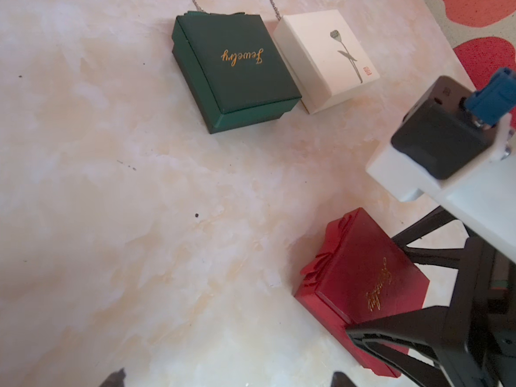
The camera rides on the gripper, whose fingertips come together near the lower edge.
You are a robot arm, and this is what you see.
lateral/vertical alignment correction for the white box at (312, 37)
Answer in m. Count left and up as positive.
-0.082, +0.104
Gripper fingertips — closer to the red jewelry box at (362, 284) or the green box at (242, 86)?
red jewelry box
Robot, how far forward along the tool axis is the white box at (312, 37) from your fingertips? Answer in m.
0.271
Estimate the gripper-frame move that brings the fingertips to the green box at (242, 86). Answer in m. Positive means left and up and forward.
-0.010, +0.069, +0.186
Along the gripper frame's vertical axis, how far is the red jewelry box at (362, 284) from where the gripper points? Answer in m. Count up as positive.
-0.049
